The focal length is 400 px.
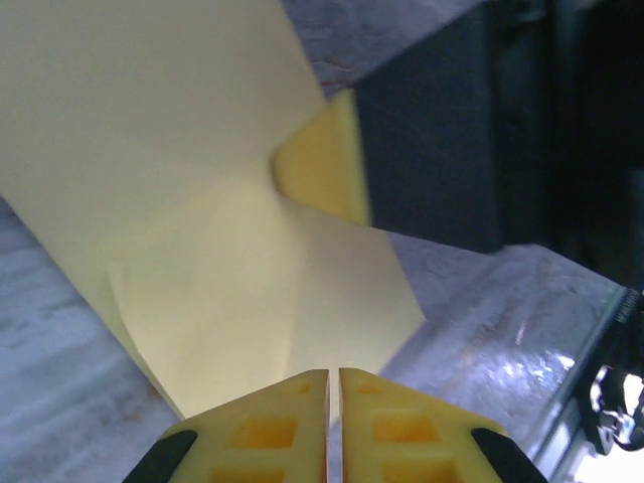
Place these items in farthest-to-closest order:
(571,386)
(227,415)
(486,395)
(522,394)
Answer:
(571,386) > (522,394) > (486,395) > (227,415)

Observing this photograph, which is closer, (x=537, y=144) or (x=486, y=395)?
(x=537, y=144)

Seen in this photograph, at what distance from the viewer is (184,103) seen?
4.42 inches

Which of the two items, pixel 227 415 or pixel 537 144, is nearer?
pixel 227 415

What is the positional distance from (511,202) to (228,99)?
8.6cm

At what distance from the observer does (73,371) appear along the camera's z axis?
9.8cm

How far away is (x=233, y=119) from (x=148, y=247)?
46mm

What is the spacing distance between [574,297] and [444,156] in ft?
0.758

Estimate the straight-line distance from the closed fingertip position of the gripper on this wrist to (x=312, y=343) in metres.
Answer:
0.049

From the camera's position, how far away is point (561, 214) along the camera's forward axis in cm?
10.1

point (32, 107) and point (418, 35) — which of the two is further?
point (418, 35)

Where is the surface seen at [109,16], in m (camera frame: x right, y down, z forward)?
(-0.056, -0.058, 0.101)

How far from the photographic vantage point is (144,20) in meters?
0.105

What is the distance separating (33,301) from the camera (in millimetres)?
93

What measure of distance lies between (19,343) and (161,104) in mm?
70

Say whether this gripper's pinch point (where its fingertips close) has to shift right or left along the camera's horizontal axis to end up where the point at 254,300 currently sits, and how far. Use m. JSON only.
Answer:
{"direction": "left", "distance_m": 0.025}

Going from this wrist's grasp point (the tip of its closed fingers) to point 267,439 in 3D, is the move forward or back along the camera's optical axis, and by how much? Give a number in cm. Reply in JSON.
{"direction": "back", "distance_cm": 2.1}

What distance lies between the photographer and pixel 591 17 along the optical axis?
8.8 cm

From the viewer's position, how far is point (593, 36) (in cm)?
8.7

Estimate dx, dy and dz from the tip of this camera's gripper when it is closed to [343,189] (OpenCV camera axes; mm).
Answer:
(3, -49, 10)

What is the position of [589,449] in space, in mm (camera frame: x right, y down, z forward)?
(196, 155, 291)

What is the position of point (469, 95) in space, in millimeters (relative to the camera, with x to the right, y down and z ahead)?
(33, -34, 90)

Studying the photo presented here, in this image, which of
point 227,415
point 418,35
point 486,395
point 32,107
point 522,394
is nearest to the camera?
point 227,415

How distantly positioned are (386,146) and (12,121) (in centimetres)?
8.7

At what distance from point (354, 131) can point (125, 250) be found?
6.8cm

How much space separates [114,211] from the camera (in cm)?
10.3

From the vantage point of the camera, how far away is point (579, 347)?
0.903 ft
